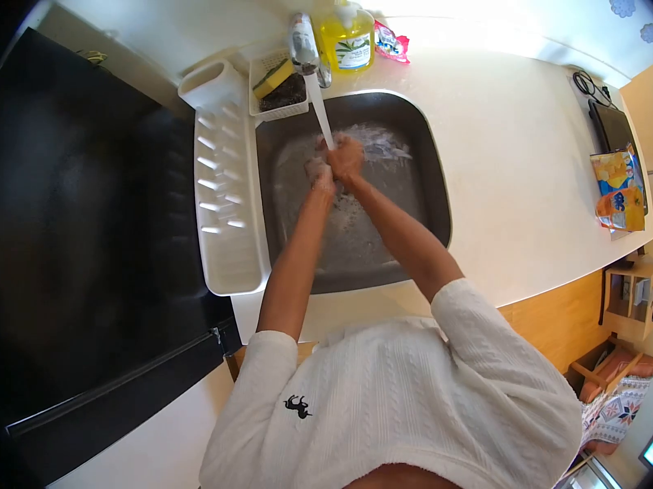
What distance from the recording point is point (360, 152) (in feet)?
1.487

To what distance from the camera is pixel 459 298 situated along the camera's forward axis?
239mm

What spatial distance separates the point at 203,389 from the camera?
1.127ft

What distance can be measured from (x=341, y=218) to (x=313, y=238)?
0.839ft

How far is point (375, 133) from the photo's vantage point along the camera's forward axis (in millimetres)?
429

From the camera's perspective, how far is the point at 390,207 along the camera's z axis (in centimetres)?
36.6

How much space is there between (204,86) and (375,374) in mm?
564

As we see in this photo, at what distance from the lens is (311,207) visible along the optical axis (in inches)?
16.31

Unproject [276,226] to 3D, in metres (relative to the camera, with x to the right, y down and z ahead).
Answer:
(-0.126, -0.046, 0.625)

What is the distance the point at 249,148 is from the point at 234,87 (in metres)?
0.145

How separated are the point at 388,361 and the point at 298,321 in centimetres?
14.2

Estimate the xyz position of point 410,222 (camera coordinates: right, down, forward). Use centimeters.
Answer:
(11.7, -3.0, 33.5)

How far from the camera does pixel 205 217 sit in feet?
1.543

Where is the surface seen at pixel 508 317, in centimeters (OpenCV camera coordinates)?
(101.7, 41.6, 109.1)

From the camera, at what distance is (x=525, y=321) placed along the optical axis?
3.492 ft

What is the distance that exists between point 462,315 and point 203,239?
1.509 feet

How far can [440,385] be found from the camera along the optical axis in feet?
0.577
